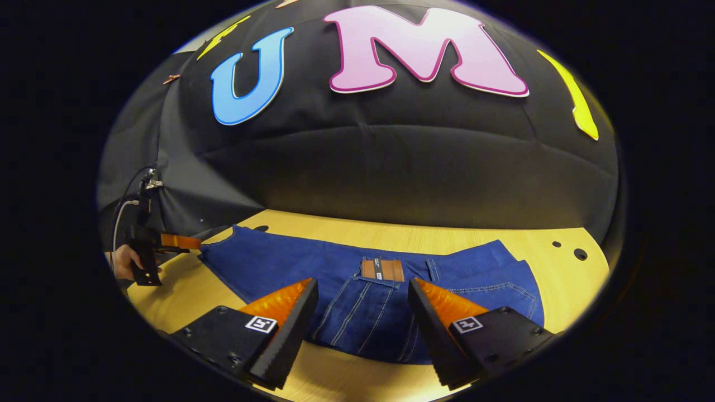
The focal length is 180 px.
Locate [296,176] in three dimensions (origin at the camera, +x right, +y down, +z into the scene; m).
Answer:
(-0.151, -0.080, 0.416)

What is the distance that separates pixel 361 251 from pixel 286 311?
23.2cm

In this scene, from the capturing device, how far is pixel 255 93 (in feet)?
0.950

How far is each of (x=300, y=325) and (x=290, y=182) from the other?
0.412 m

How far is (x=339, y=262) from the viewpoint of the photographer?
0.292 m

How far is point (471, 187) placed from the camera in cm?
28.8

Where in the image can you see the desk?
(564,268)

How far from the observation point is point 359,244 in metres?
0.364

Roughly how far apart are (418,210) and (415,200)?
0.098 feet

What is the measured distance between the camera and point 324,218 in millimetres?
489

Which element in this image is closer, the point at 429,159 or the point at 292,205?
the point at 429,159

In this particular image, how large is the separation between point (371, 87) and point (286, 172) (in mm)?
297

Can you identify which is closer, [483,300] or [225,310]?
[225,310]

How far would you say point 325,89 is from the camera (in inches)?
10.25

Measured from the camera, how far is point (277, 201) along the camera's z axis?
0.524m

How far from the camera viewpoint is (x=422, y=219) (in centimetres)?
38.2

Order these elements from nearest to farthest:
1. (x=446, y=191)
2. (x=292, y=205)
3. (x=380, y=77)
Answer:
(x=380, y=77), (x=446, y=191), (x=292, y=205)

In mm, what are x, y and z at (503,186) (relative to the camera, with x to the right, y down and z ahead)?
(270, -40, 256)
